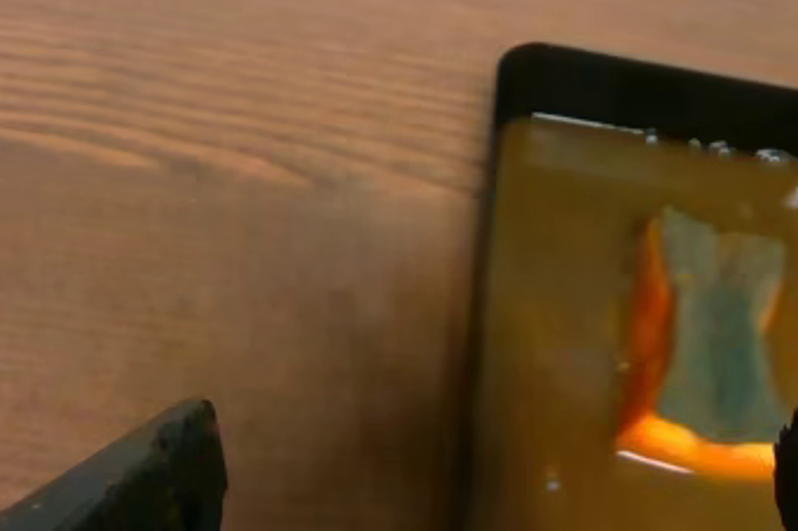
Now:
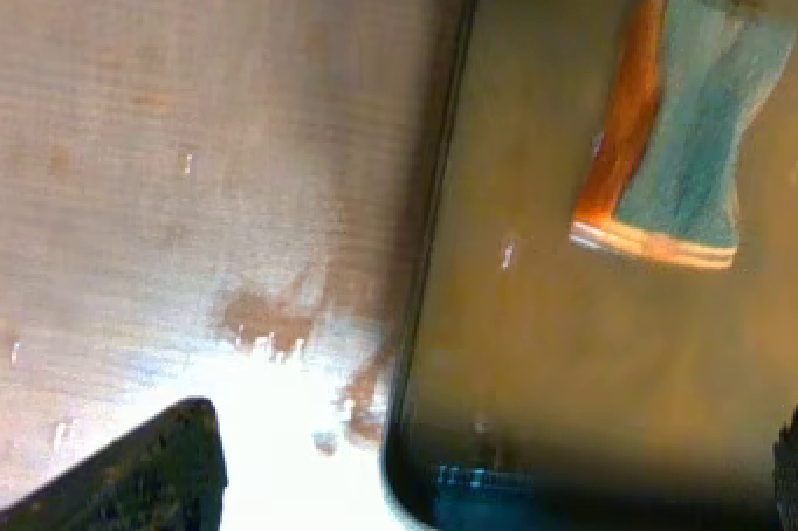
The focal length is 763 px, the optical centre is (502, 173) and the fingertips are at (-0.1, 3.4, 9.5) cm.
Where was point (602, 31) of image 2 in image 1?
[607, 268]
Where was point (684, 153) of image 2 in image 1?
[711, 351]
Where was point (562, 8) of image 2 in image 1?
[567, 253]
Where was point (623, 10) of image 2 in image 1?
[623, 252]
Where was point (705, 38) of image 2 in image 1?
[704, 247]
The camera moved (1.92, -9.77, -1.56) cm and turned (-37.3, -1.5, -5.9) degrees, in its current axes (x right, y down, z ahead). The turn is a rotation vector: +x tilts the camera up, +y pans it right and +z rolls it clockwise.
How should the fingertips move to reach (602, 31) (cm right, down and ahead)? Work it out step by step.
Same point in image 1: (607, 268)
Lens distortion: small
With the camera's turn undone = (607, 268) rotated by (37.3, 1.5, 5.9) degrees = (662, -256)
Disparity in y = -256 - 31 = -287 px
Pixels from centre = -256 - 173 = -429 px
Depth = (focal length * move down - pixels from centre * move ahead) / disparity = (763 * (-9.77) - (-429) * (-1.56)) / (-287) = (-7454.51 - 669.24) / (-287) = -8123.75 / (-287) = 28.3 cm
Right of the camera = (x - centre x) * depth / focal length = (602 - 502) * 28.3 / 763 = 3.7 cm
Down from the camera = (y - centre y) * depth / focal length = (31 - 173) * 28.3 / 763 = -5.3 cm
From the fingertips = (right, down, depth) - fingertips = (3.7, -5.3, 28.3) - (-0.1, 3.4, 9.5) = (3.8, -8.7, 18.8) cm
If I closed now, would that point be between the fingertips? no
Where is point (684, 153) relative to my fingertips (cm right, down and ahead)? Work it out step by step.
Same point in image 1: (711, 351)
Lens distortion: small
With the camera's turn undone = (711, 351) rotated by (37.3, 1.5, 5.9) degrees = (753, -144)
Disparity in y = -144 - 153 = -297 px
Pixels from centre = -144 - 173 = -317 px
Depth = (focal length * move down - pixels from centre * move ahead) / disparity = (763 * (-9.77) - (-317) * (-1.56)) / (-297) = (-7454.51 - 494.52) / (-297) = -7949.03 / (-297) = 26.8 cm
Right of the camera = (x - centre x) * depth / focal length = (684 - 502) * 26.8 / 763 = 6.4 cm
Down from the camera = (y - centre y) * depth / focal length = (153 - 173) * 26.8 / 763 = -0.7 cm
From the fingertips = (right, down, depth) - fingertips = (6.4, -0.7, 26.8) - (-0.1, 3.4, 9.5) = (6.5, -4.1, 17.3) cm
If I closed now, would that point be between the fingertips? no
